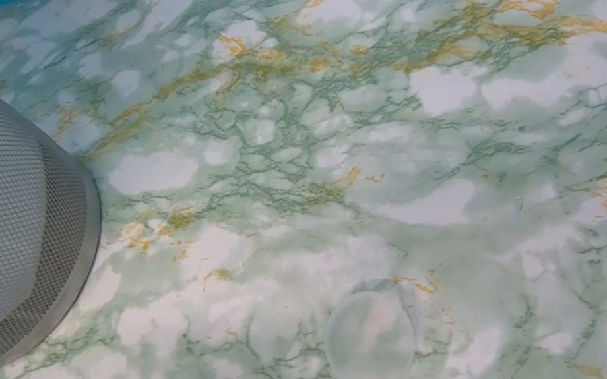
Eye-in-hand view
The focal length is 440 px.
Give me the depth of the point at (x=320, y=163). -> 33.6 cm
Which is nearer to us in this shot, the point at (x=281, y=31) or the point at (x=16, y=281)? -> The point at (x=16, y=281)
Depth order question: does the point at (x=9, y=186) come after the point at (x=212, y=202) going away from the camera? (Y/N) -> N
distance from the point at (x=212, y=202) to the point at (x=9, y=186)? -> 13.6 cm
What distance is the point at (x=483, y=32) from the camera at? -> 34.8 cm
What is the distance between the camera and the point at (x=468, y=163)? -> 30.8 cm
